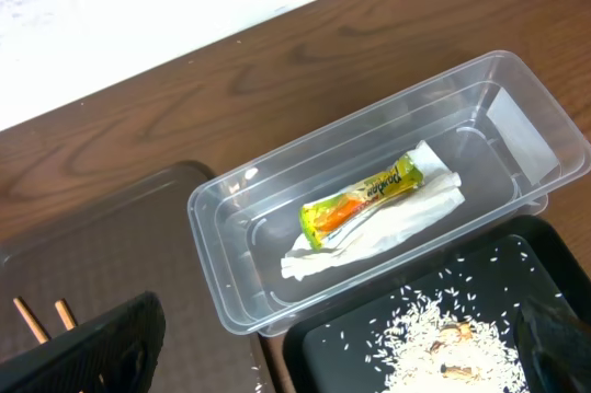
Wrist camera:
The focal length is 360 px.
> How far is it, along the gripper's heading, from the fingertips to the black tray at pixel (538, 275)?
210 mm
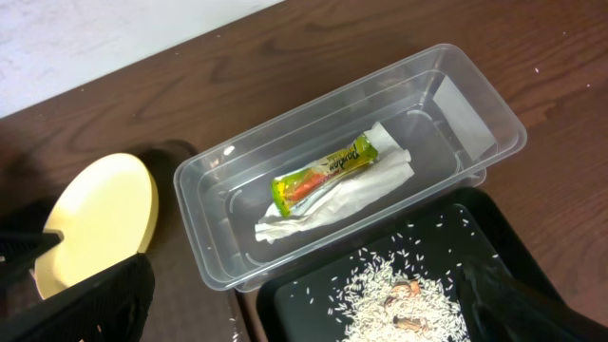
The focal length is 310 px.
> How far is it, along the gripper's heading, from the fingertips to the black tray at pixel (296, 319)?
169 mm
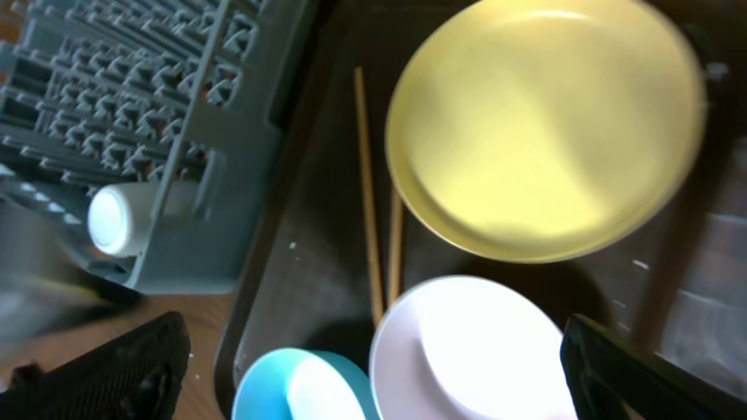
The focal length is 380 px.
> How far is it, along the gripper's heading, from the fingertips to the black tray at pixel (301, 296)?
194 mm
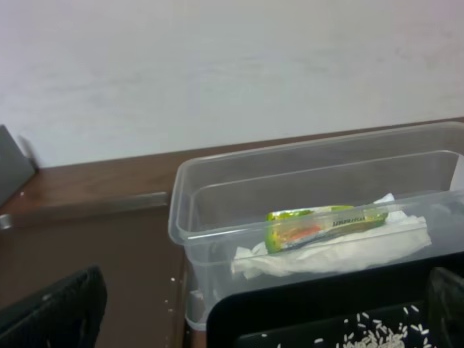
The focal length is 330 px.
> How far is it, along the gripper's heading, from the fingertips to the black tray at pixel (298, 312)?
127 mm
